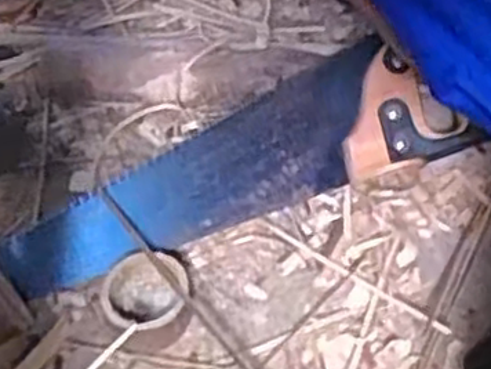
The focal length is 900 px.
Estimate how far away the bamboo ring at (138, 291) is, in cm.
64.9
